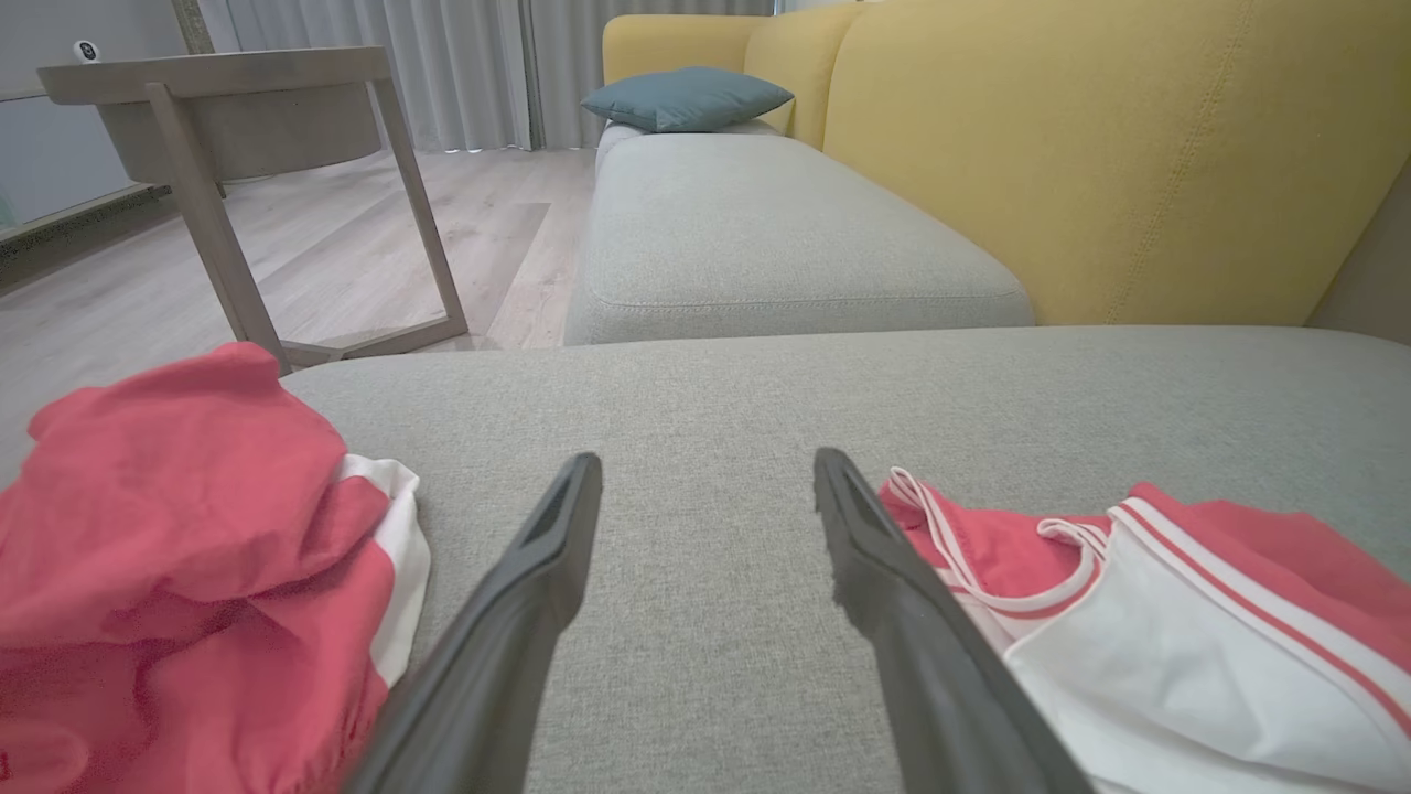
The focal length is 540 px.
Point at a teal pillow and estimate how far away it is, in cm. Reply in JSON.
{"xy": [698, 97], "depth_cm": 149.8}
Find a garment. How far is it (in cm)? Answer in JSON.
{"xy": [217, 558], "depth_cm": 15.3}
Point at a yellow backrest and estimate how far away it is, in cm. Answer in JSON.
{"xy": [1153, 141], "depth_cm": 52.1}
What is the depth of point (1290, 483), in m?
0.27
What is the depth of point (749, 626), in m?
0.21
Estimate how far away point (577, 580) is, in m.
0.08
